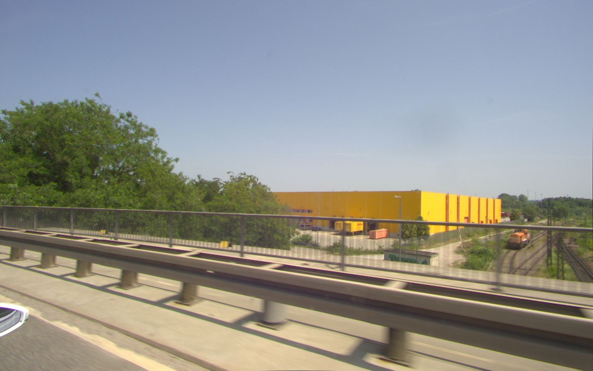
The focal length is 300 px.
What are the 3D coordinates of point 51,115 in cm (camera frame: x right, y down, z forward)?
(-1420, -420, 1757)

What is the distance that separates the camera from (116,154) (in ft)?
65.9

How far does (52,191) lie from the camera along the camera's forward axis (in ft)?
54.9

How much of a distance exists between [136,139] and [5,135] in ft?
27.1

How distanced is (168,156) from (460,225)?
24331 millimetres

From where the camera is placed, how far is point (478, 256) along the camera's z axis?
57656 mm

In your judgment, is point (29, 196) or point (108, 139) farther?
point (108, 139)

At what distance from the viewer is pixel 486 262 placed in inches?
2059

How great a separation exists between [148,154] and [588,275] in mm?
63062

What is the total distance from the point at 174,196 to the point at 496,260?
2335 inches

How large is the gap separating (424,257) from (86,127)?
127 feet

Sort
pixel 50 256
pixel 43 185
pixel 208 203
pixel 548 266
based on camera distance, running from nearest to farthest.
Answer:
pixel 50 256 < pixel 43 185 < pixel 208 203 < pixel 548 266

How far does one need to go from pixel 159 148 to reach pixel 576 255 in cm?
2415

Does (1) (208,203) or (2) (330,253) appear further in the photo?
(2) (330,253)

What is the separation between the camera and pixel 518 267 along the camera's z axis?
5143 cm

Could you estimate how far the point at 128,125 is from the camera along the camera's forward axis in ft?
73.0

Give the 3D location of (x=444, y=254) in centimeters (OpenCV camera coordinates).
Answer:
(2994, 1235, 6139)

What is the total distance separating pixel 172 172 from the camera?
24.5 m

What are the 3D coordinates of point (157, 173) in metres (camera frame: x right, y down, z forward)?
(-10.19, -1.23, 22.09)

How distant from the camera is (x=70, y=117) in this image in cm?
1818

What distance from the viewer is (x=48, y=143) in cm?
1852

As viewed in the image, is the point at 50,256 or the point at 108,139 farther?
the point at 108,139

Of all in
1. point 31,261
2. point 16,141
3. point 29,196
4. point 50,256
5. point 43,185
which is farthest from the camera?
point 16,141
